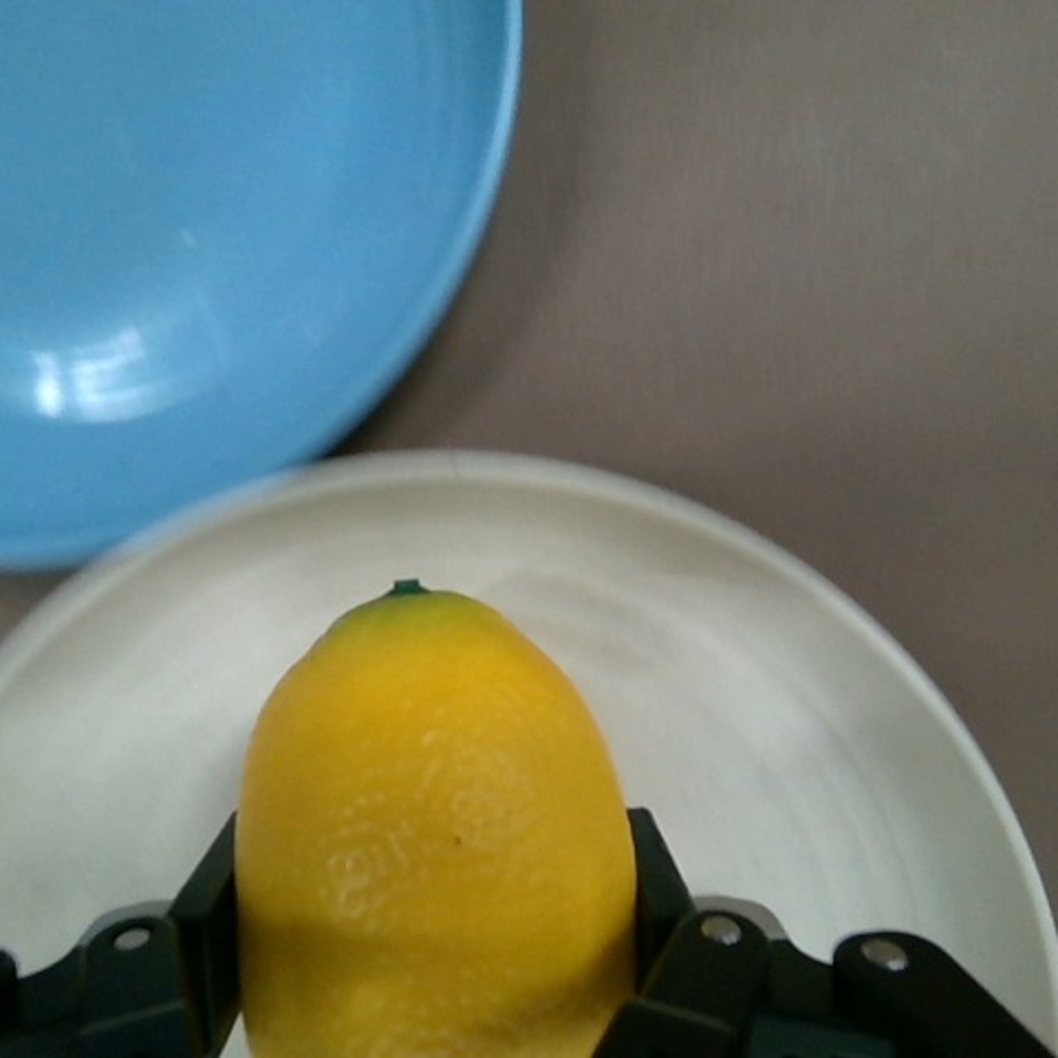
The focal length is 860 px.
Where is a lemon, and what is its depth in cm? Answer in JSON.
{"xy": [437, 860], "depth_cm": 11.4}
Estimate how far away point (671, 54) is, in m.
0.180
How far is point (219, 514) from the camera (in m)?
0.146
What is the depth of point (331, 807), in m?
0.119
